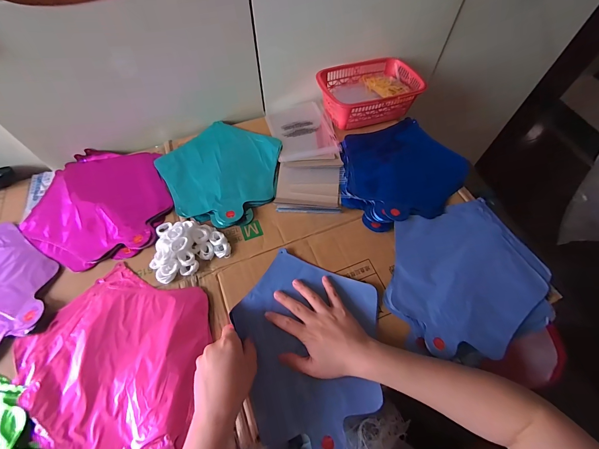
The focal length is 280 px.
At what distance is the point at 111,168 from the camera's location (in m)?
0.574

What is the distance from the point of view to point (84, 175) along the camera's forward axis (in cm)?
56.0

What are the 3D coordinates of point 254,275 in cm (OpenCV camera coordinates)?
(-7.2, 8.1, 45.3)

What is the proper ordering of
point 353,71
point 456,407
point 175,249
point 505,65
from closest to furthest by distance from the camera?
point 456,407 < point 175,249 < point 353,71 < point 505,65

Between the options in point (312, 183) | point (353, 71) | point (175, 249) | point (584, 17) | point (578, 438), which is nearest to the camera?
point (578, 438)

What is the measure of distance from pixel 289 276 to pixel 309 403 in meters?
0.174

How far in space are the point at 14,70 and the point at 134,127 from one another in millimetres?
178

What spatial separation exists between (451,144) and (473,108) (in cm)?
18.0

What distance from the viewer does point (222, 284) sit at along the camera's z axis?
0.448 m

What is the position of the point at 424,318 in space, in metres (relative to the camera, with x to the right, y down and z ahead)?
(0.185, 0.139, 0.419)

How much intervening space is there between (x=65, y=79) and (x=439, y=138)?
4.449 feet

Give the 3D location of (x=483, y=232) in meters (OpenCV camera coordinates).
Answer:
(0.320, 0.014, 0.493)

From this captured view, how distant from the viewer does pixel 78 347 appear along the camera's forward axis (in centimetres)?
39.6

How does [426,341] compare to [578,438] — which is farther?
[426,341]

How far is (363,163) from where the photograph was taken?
22.64 inches

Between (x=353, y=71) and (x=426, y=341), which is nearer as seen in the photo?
(x=426, y=341)

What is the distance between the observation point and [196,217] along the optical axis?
1.685 ft

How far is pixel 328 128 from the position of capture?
2.080ft

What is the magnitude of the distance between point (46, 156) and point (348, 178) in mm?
590

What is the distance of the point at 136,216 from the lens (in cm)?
50.4

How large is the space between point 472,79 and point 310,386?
1.255 metres

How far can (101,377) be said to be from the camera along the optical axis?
37.9 centimetres

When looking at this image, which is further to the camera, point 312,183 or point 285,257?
point 312,183
